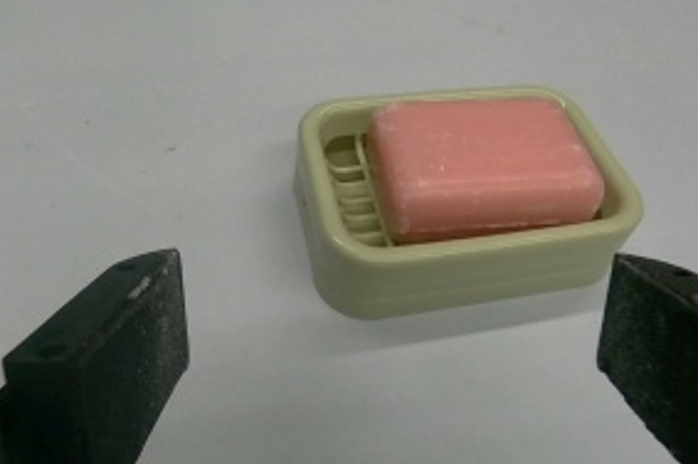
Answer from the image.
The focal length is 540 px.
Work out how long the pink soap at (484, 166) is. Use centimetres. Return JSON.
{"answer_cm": 7.6}
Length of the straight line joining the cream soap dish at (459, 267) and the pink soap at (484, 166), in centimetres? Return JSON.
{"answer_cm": 3.6}
